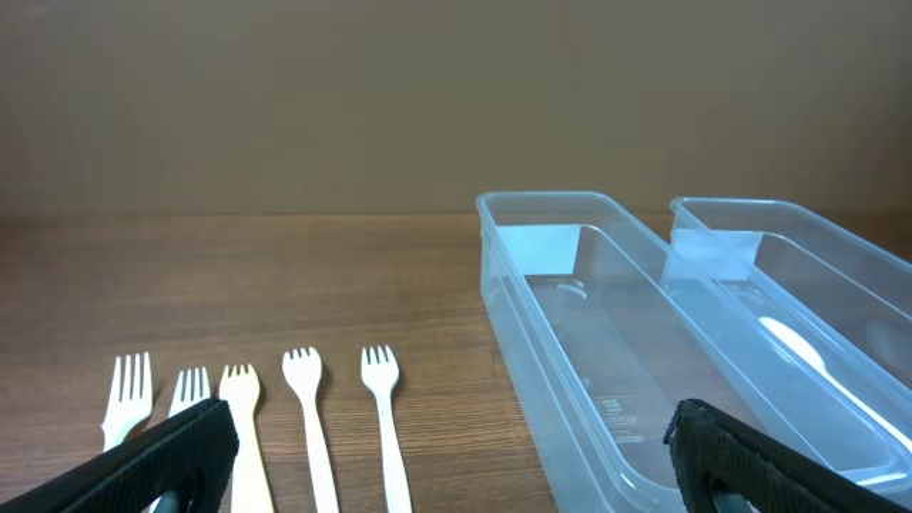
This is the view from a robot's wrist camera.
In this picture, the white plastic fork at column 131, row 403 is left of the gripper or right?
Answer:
left
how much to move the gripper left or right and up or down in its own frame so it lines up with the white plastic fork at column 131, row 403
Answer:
8.9 in left, 6.2 in down
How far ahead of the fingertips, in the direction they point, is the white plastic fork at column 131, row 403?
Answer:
around 6.7 in
